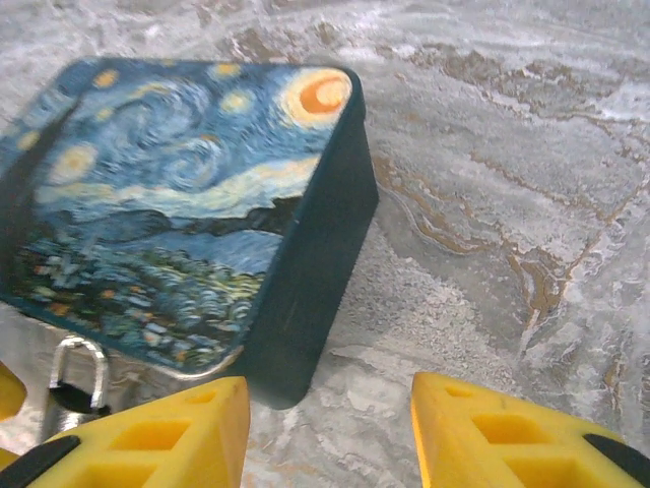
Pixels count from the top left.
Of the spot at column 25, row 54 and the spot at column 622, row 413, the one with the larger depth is the spot at column 25, row 54.
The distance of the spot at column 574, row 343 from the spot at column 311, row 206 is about 11.9 centimetres.
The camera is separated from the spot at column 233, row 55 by 31.7 centimetres.
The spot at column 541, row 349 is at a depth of 15.9 centimetres.
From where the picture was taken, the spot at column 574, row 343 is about 15.7 centimetres away.
